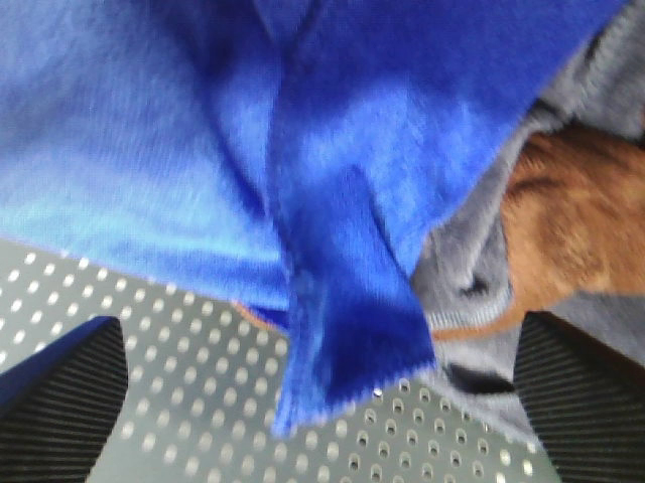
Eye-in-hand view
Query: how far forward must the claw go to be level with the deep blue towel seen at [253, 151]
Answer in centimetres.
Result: 4.0 cm
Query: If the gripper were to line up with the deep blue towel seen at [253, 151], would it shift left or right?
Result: left
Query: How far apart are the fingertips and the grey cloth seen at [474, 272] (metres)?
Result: 0.075 m
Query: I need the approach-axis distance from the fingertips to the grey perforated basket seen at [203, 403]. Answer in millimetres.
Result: 75 mm
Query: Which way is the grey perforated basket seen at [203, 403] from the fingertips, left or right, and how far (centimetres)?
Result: 5.0 cm left
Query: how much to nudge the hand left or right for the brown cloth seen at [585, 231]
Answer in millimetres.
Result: 80 mm right
